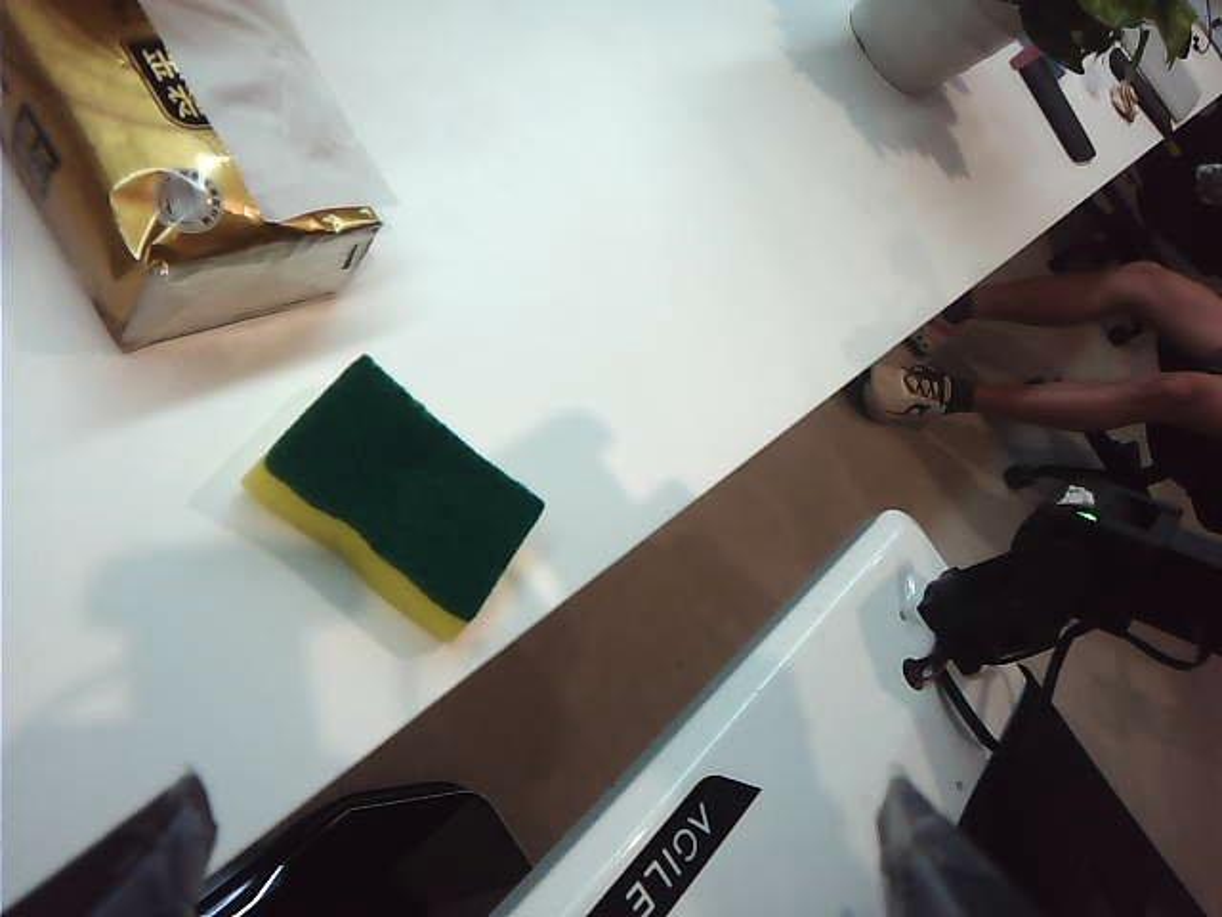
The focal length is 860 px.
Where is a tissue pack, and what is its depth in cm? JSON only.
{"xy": [170, 182], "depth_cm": 30.5}
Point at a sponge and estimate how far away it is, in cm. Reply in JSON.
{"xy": [400, 488], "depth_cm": 35.0}
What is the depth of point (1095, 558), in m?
0.472
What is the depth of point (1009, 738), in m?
0.562
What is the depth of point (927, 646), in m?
0.558
